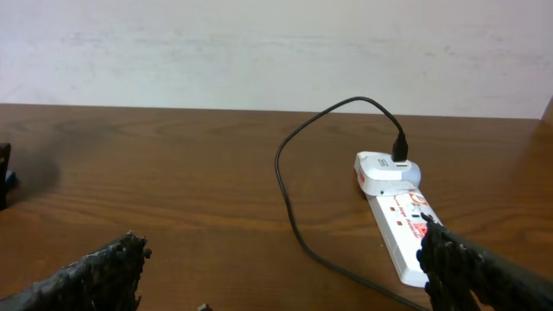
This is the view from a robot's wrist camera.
Query: Which is at a greater distance from the camera, the spot at (82, 136) or the spot at (325, 178)?
Result: the spot at (82, 136)
Query: Along the viewing direction, how far away is the spot at (353, 197) (meters)?
Result: 0.368 meters
Query: Pick the nearer of the spot at (269, 238) and the spot at (139, 134).
Result: the spot at (269, 238)
Query: Judge whether the spot at (306, 145) lies more than 0.7 meters away from the camera. True or false?
Result: false
